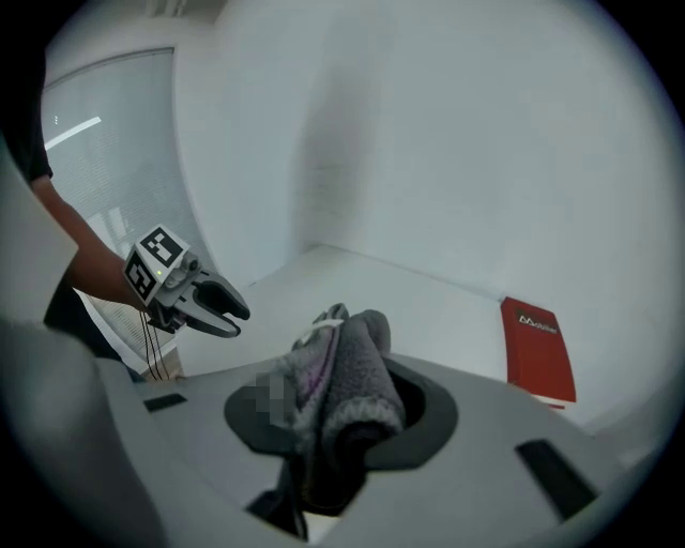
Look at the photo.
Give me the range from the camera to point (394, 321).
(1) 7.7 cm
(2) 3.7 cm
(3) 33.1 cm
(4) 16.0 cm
(3)

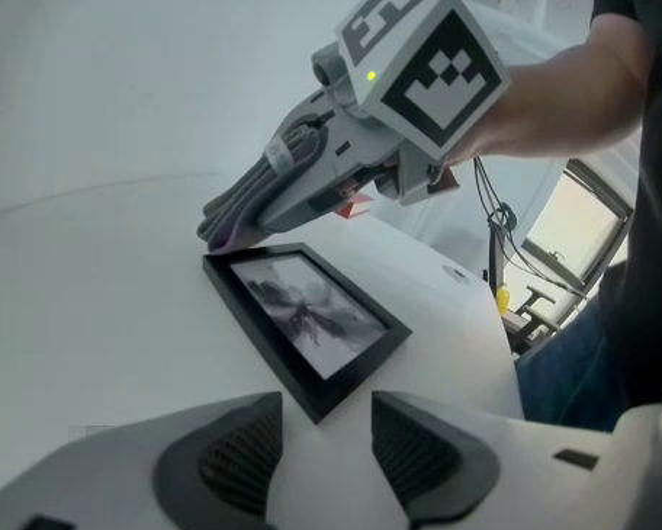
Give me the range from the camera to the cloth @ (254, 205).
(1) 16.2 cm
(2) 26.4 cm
(1)

